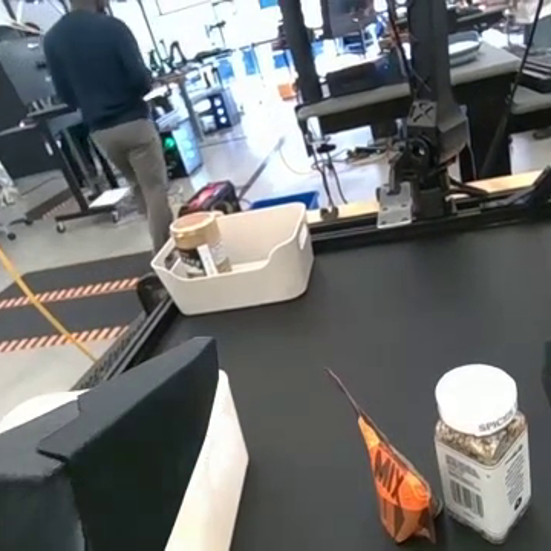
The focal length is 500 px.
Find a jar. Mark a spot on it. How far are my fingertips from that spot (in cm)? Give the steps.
Where the fingertips would meet: at (383, 367), depth ≈ 11.0 cm
Jar: at (481, 427), depth ≈ 26.4 cm
Ahead = object depth - fingertip depth = 26.4 - 11.0 = 15.4 cm
Right of the fingertips ≈ 6.6 cm
Down from the fingertips ≈ 6.0 cm
Total distance = sqrt(ahead^2 + right^2 + down^2) = sqrt(15.4^2 + 6.6^2 + 6.0^2) = 17.8 cm
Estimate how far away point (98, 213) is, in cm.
429.1
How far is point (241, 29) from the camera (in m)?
4.527
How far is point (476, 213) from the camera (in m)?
0.695
